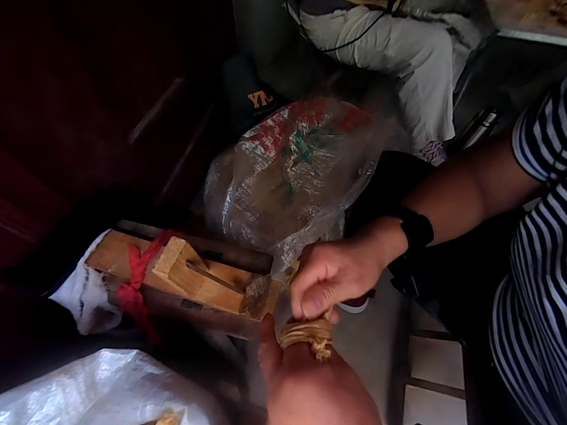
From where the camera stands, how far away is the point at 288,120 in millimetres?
469

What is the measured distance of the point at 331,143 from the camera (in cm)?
48.9

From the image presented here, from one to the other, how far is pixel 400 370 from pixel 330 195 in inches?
19.10

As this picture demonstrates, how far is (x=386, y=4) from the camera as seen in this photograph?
0.790 metres

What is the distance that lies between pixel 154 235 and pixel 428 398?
2.299 feet

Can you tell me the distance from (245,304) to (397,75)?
2.645 ft

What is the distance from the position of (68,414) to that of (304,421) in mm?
200

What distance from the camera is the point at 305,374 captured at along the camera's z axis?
0.575ft

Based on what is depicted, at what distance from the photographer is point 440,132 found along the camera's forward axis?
845 mm

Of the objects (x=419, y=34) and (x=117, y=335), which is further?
(x=419, y=34)

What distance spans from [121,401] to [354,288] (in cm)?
22.4

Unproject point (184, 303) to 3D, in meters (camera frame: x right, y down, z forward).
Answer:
(-0.140, 0.129, 0.356)

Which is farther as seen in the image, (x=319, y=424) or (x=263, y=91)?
(x=263, y=91)

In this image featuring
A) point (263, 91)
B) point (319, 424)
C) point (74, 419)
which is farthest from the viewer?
point (263, 91)

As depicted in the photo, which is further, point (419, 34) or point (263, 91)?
point (263, 91)

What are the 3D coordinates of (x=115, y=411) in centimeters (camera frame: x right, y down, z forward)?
(-14.1, 16.8, 21.2)

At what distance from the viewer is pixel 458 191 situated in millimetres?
312

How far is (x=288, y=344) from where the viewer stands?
0.211 metres

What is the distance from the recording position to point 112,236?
15.32 inches

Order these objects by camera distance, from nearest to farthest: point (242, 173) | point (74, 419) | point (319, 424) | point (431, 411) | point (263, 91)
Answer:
1. point (319, 424)
2. point (74, 419)
3. point (242, 173)
4. point (431, 411)
5. point (263, 91)

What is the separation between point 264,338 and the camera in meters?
0.225

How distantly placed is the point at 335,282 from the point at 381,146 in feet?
1.043

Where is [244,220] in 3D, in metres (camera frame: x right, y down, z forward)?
(-0.077, 0.016, 0.495)
